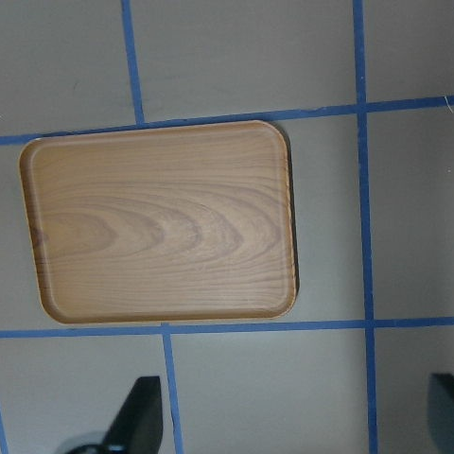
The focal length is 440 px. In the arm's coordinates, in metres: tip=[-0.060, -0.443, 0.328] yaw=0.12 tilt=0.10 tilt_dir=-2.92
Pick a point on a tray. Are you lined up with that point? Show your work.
Tray: pixel (157, 224)
Where the gripper would land: (301, 242)
Gap right in the picture ≈ -0.164 m
Gap up in the picture ≈ 0.022 m
Picture right, in the arm's axes = (cos(yaw), sin(yaw)) = (cos(0.12), sin(0.12)) = (0.993, 0.120)
Picture up, in the arm's axes = (-sin(yaw), cos(yaw)) = (-0.120, 0.993)
Move = gap right × picture right + gap up × picture up = -0.164 × (0.993, 0.120) + 0.022 × (-0.120, 0.993) = (-0.165, 0.002) m
New position = tip + move = (-0.060, -0.443) + (-0.165, 0.002) = (-0.225, -0.441) m
Length of the move = √((-0.165)² + 0.002²) = 0.165 m
Lined up (within 0.02 m)? 0.165 ≥ 0.02, so no
